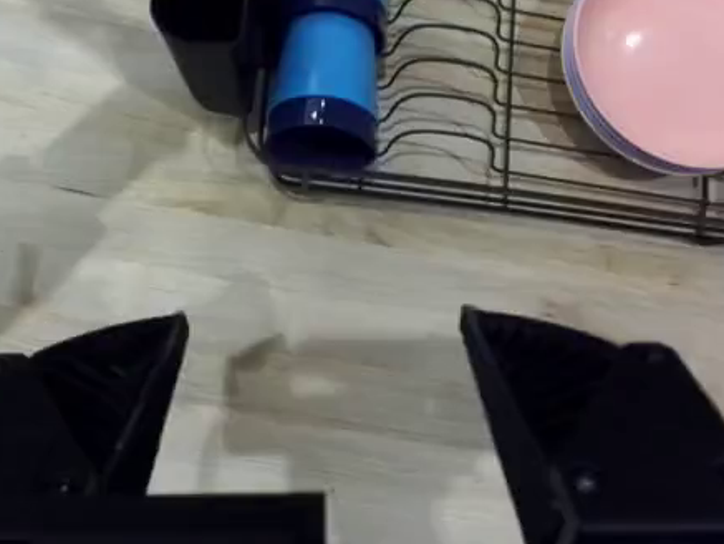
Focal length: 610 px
### How far do you reckon the rack at pixel (507, 178) is from the pink plate at pixel (681, 53)?
[1] 28.4 cm [2] 16.2 cm [3] 9.3 cm
[2] 16.2 cm

### How far do you reckon the point at (279, 397) is from the point at (347, 375)?
[1] 5.1 cm [2] 2.7 cm [3] 9.6 cm
[1] 5.1 cm

### How far do you reckon the point at (371, 221) is from the point at (110, 20)?
[1] 12.5 cm [2] 53.1 cm [3] 25.7 cm [4] 109.5 cm
[3] 25.7 cm

### How far do you reckon the point at (313, 282) is from the point at (201, 422)?
[1] 12.7 cm [2] 9.0 cm [3] 4.5 cm [4] 6.3 cm
[1] 12.7 cm

### Range to the pink plate at pixel (681, 53)?
[1] 48.5 cm [2] 192.9 cm [3] 96.7 cm
[1] 48.5 cm

